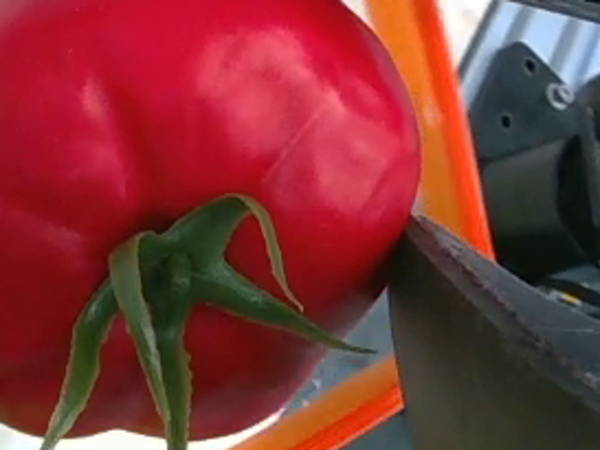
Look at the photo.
Q: Find the distance between pixel <132, 367> and the camera. Answer in cm. No need to be exact.
A: 13
Q: From the camera, how far is pixel <330, 62>? Answer in cm. No need to be exact.
A: 13
Q: does pixel <273, 231> exceed 8 centimetres in distance from the camera
(yes/no)
A: Yes.
Q: Could you estimate how far pixel <69, 141> is from the camera? Answer in cm. No need to be exact.
A: 12
Q: Estimate the camera's range to pixel <381, 233>. Answer in cm. No need to be exact.
A: 14
Q: I'd like to know the distance between pixel <205, 88> and pixel <132, 367>. Answer in cm. No need to be exact.
A: 4
